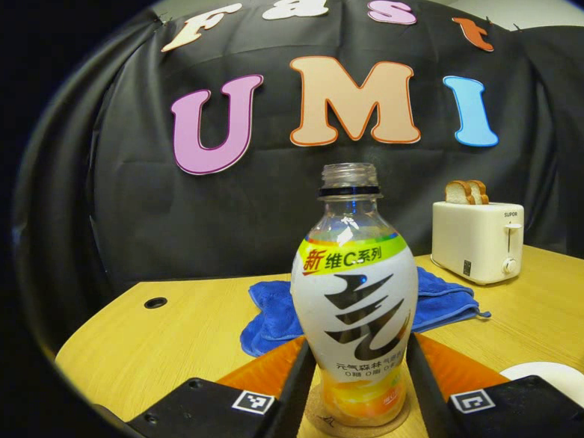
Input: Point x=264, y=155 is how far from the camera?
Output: roughly 549 millimeters
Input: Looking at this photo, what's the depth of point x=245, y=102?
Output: roughly 535 millimeters
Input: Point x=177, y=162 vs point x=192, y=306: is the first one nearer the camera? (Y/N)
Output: N
